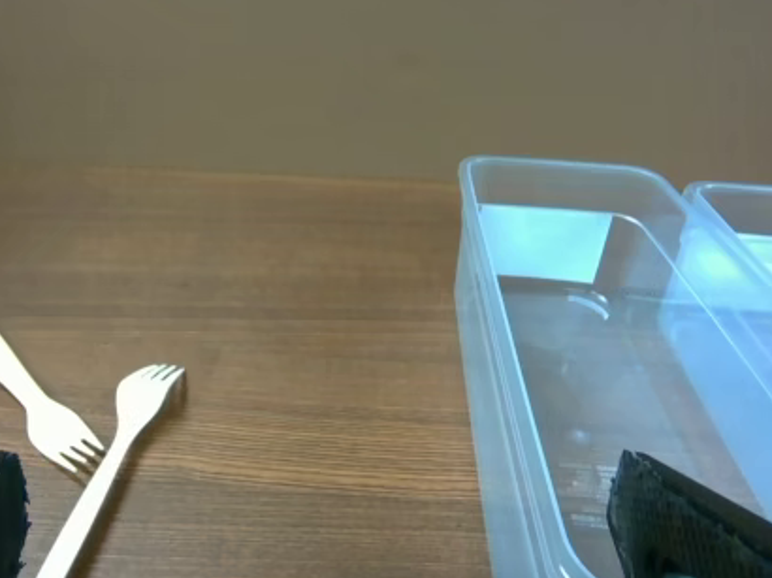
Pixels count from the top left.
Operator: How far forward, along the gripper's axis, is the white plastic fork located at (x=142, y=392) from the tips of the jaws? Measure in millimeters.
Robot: Roughly 196 mm
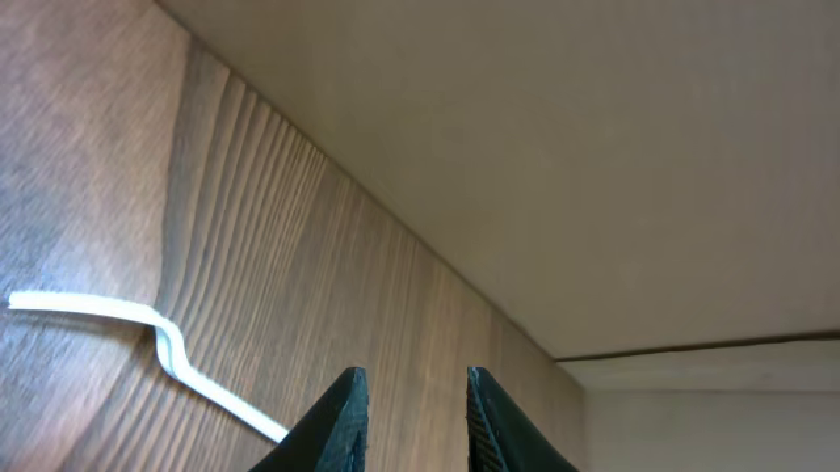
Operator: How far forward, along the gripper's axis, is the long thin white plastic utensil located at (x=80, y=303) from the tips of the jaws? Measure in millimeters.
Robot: Roughly 52 mm
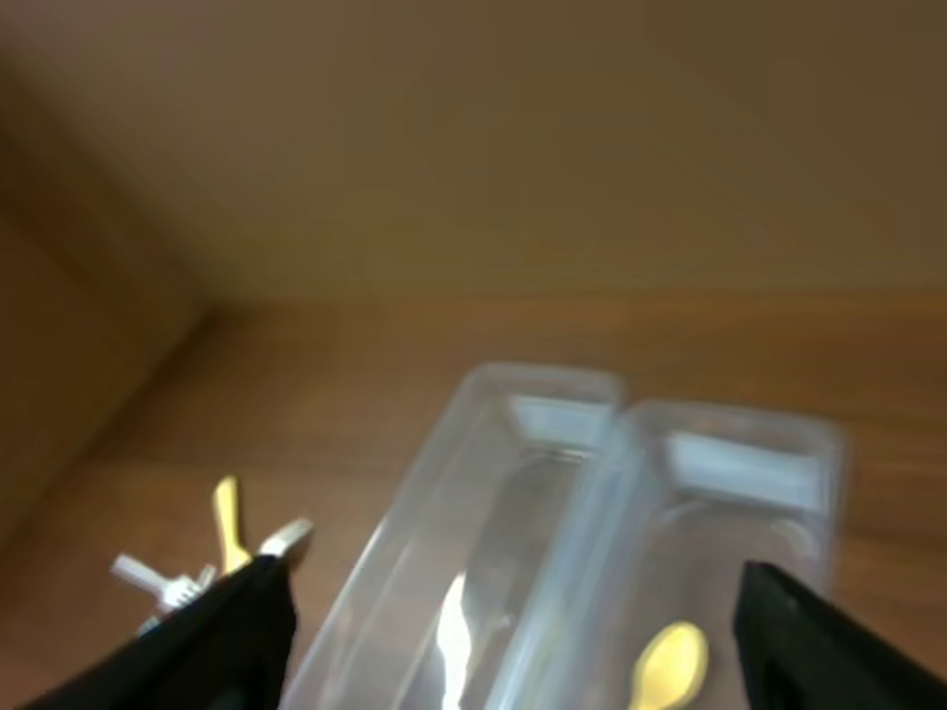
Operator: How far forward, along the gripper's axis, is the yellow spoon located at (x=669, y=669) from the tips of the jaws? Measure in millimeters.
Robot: Roughly 197 mm
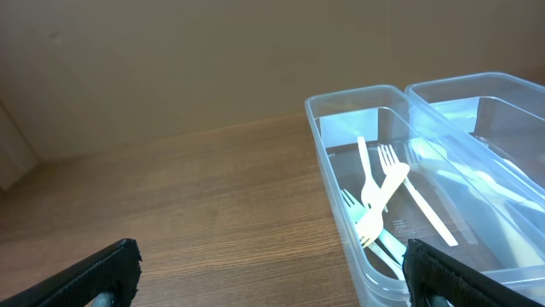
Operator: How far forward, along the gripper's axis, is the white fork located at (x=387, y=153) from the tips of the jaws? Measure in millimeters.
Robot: Roughly 302 mm
